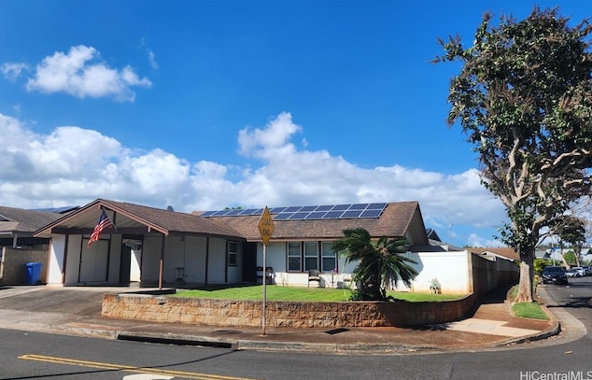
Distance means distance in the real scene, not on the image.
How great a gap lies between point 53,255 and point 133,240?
3821 mm

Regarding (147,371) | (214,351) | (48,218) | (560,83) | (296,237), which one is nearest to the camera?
(147,371)

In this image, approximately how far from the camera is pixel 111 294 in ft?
49.5

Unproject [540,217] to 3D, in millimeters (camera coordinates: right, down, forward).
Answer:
(10805, 1201, 20212)

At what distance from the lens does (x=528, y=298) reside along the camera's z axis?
19671mm

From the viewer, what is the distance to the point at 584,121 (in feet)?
56.6

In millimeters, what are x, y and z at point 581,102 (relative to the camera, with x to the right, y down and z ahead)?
(11060, -3401, 17704)

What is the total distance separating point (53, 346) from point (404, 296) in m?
12.8

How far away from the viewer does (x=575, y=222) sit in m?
34.5

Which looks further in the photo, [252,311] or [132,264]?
[132,264]

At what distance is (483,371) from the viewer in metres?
8.15

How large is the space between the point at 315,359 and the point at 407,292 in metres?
11.8

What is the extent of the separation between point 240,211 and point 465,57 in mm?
16214

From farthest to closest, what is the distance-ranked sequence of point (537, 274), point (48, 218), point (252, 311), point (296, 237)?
point (537, 274) > point (48, 218) > point (296, 237) > point (252, 311)

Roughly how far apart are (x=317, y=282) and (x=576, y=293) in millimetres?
17723

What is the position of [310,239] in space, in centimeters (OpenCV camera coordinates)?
(73, 251, 2310)

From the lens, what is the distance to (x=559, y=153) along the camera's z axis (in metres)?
19.9

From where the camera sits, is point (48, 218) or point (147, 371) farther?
point (48, 218)

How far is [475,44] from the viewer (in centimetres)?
2046

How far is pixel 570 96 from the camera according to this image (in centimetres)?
1861

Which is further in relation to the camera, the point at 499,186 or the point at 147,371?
the point at 499,186

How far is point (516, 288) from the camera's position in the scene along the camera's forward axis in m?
28.2

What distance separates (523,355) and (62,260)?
814 inches
